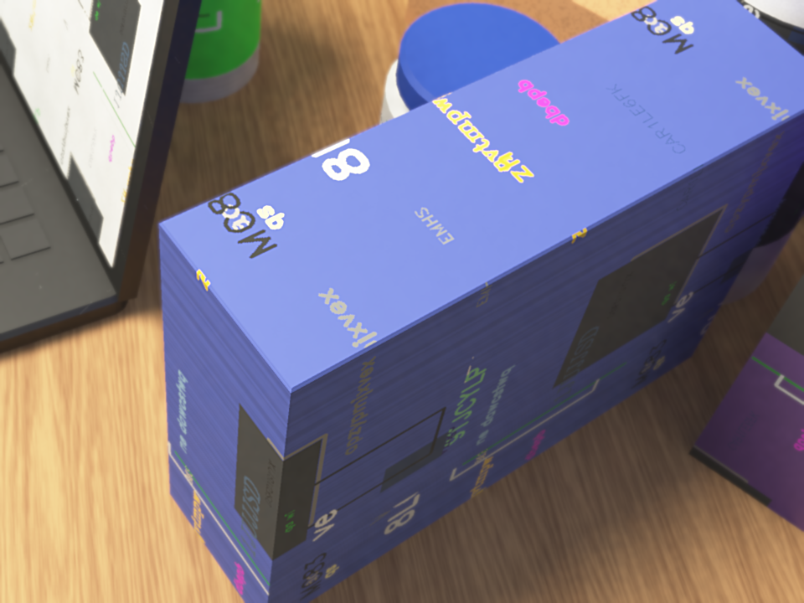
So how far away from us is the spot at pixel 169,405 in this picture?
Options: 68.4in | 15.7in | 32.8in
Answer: 15.7in
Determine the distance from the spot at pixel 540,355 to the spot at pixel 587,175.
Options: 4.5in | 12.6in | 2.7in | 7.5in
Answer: 2.7in
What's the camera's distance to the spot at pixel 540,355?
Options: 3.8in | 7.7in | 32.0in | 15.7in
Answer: 15.7in
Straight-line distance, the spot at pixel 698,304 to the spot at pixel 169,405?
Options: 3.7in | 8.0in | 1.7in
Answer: 8.0in
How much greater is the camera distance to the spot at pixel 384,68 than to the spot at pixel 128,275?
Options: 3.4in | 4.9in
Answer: 4.9in
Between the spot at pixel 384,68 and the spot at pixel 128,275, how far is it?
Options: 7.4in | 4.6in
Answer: 7.4in
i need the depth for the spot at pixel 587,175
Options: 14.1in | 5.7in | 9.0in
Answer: 14.1in
